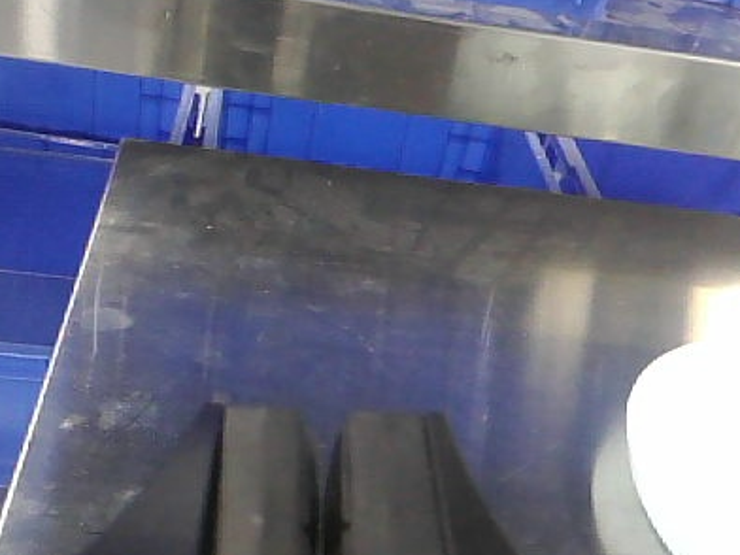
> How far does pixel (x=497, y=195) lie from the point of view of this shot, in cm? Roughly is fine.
58 cm.
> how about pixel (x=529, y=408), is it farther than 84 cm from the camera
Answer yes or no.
No.
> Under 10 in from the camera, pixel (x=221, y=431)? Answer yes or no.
Yes.
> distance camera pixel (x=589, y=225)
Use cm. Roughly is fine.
57 cm.
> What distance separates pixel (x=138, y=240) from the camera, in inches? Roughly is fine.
18 in.
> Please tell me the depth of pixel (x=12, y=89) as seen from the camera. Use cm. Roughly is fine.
122 cm.
